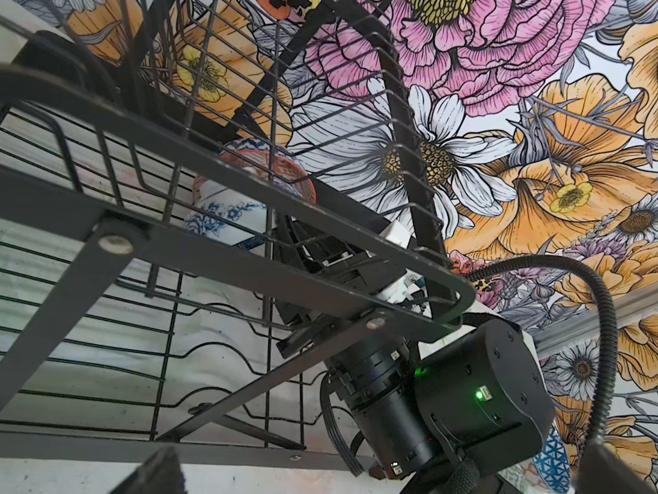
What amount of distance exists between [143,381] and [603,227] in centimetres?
68.5

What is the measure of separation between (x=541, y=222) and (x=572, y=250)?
10.5cm

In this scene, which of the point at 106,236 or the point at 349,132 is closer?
the point at 106,236

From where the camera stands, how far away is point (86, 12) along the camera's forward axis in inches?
18.15

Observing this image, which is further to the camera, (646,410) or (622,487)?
(646,410)

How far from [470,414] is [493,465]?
0.110 ft

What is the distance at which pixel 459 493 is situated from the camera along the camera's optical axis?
0.231m

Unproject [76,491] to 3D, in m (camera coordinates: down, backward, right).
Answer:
(0.147, -0.287, -0.158)

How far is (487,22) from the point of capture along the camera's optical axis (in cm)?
42.1

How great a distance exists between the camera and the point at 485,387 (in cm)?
21.3

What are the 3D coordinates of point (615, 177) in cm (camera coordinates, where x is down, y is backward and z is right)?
(-9.8, -55.2, 43.3)

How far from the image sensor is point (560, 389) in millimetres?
837

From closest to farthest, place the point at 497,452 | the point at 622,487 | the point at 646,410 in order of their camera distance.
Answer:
the point at 622,487 → the point at 497,452 → the point at 646,410

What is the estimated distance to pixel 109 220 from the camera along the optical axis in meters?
0.115

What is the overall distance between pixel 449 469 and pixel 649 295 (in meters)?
0.751

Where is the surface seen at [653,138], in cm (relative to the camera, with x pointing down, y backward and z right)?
(-14.1, -49.9, 45.0)

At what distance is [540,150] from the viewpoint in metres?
0.529

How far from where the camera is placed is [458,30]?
1.411ft

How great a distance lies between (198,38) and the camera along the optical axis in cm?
46.7

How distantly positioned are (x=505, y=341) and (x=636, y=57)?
1.372ft

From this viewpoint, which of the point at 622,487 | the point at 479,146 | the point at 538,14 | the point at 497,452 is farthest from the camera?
the point at 479,146

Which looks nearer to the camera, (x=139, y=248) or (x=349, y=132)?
(x=139, y=248)

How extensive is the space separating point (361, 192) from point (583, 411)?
648 mm
